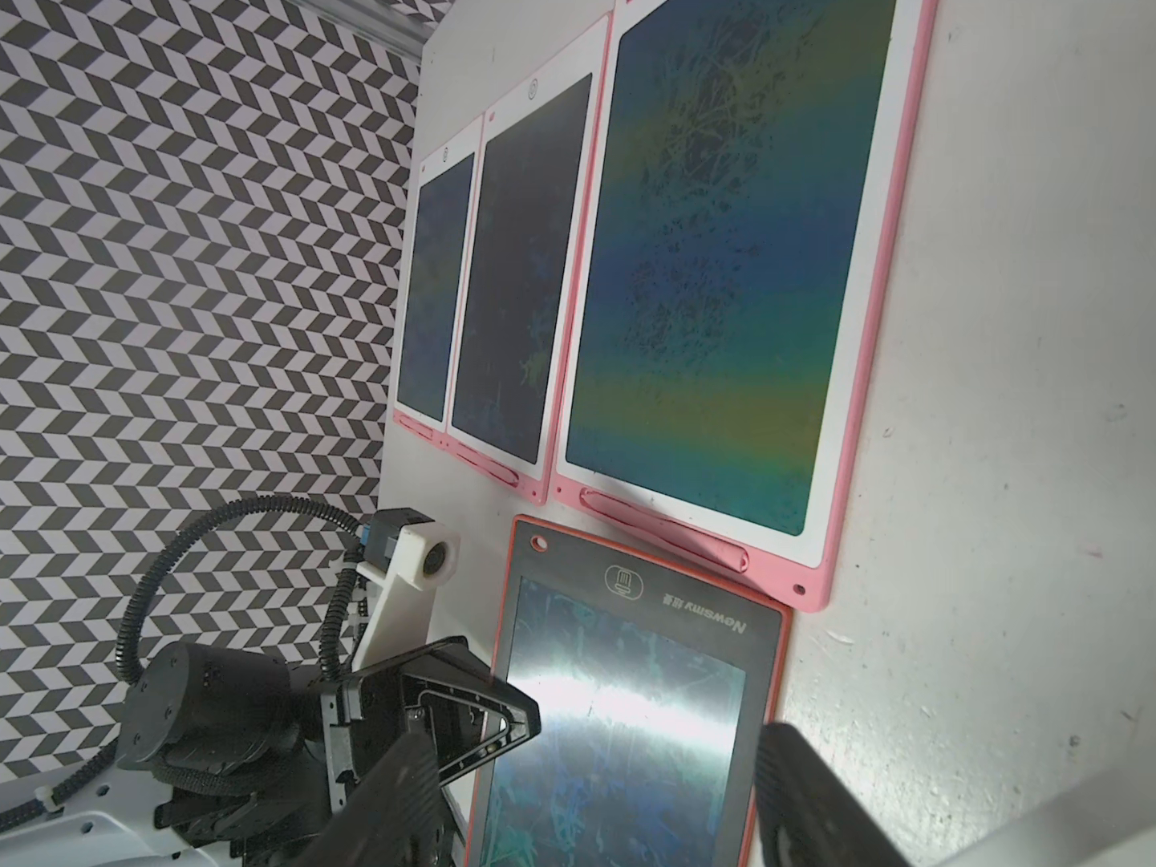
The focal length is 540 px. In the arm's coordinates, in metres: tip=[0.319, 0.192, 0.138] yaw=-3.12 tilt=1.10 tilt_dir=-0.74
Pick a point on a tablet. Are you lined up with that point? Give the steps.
Tablet: at (765, 54)
Spot straight below the gripper: (543, 752)
Offset right in the image ≈ -0.017 m, after correcting for the viewing angle (in raw pixels, the point is right of the landing spot)
Offset up in the image ≈ 0.222 m
Image right, in the arm's axes = (cos(yaw), sin(yaw)) = (cos(-3.12), sin(-3.12)) = (-1.000, -0.022)
Image up, in the arm's axes = (-sin(yaw), cos(yaw)) = (0.022, -1.000)
Move = offset right · image right + offset up · image up = -0.017 · (-1.000, -0.022) + 0.222 · (0.022, -1.000) = (0.022, -0.222) m
New position = tip + move = (0.319, 0.192) + (0.022, -0.222) = (0.341, -0.030) m
Distance to move = √(0.022² + (-0.222)²) = 0.223 m
Lined up (within 0.02 m)? 0.223 ≥ 0.02, so no
